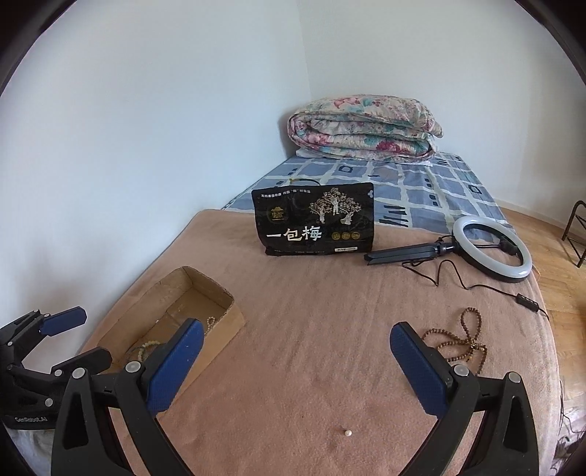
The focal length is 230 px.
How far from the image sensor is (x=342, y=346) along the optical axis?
0.308 meters

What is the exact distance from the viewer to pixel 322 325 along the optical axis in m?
0.342

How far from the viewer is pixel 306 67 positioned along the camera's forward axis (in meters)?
1.115

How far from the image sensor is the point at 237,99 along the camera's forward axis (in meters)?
0.695

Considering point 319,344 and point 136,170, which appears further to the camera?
point 136,170

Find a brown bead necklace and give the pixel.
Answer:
[455,340]

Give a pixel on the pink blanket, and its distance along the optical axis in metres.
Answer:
(311, 300), 0.385 metres

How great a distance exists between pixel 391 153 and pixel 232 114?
0.724 meters

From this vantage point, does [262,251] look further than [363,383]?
Yes

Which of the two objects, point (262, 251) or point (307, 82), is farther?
point (307, 82)

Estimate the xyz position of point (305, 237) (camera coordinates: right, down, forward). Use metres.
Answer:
(0.022, -0.033, 0.457)

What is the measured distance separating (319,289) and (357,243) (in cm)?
12.5

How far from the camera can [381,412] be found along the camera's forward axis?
0.721 feet

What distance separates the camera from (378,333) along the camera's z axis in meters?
0.316

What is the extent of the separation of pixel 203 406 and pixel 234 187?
74.5 centimetres

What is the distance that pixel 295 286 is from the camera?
415 millimetres

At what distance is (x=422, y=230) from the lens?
504mm

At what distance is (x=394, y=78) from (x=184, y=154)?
4.291ft

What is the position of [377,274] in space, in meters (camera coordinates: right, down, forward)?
(0.158, 0.040, 0.410)
